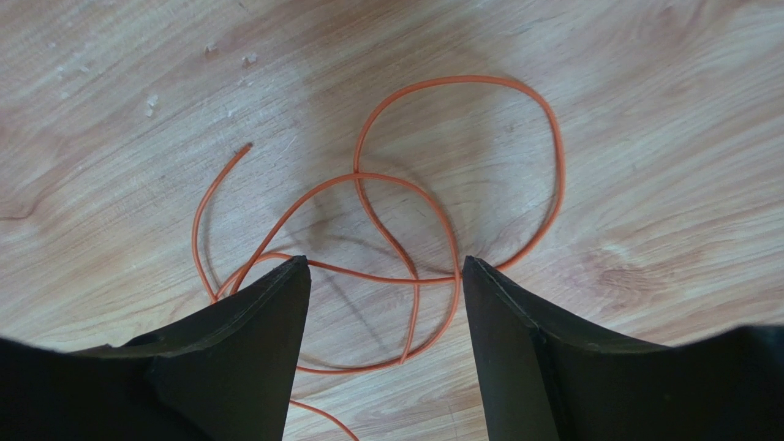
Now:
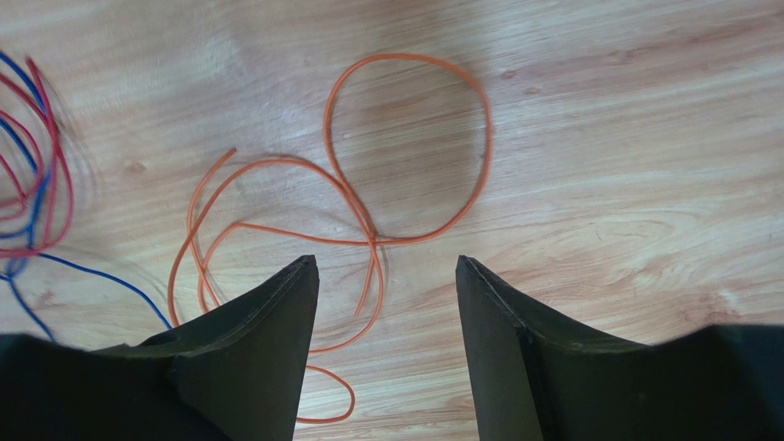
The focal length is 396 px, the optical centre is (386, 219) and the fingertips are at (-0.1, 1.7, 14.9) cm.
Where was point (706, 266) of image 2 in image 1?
[572, 220]
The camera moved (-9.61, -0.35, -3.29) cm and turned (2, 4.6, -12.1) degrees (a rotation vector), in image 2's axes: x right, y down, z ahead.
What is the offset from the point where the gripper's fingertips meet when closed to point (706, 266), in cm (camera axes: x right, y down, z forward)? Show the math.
In image 1: (572, 220)
Lens distortion: small
Corrected for the turn = (572, 220) rotated by (-2, -4.6, 12.1) degrees = (530, 268)
Disparity in x = 530 - 706 = -176 px
Pixels from centre = 530 - 386 = 144 px
Depth = (focal length · move right - pixels from centre · move ahead) / disparity = (396 · (-9.61) - 144 · (-3.29)) / (-176) = (-3805.56 - (-473.76)) / (-176) = -3331.8 / (-176) = 18.9 cm
Right of the camera ≈ 15.4 cm
Down from the camera ≈ 2.3 cm
From the fingertips = (right, down, depth) - fingertips = (15.4, 2.3, 18.9) - (-0.1, 1.7, 14.9) = (15.5, 0.6, 4.0) cm
Between the fingers? no
